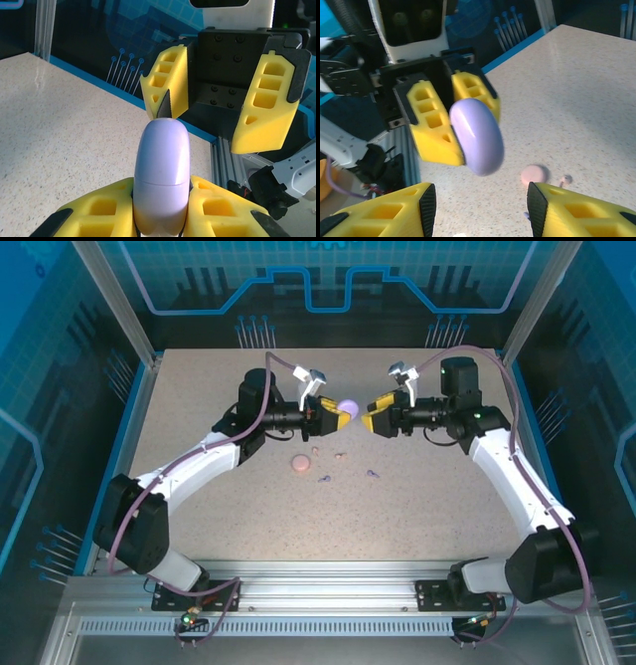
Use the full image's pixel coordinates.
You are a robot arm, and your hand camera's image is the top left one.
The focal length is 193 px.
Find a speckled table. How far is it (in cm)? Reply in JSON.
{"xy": [64, 128], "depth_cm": 46.4}
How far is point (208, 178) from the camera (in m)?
0.54
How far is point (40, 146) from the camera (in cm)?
40.2
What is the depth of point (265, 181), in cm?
41.1
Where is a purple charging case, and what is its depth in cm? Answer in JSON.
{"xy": [163, 163], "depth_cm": 6.3}
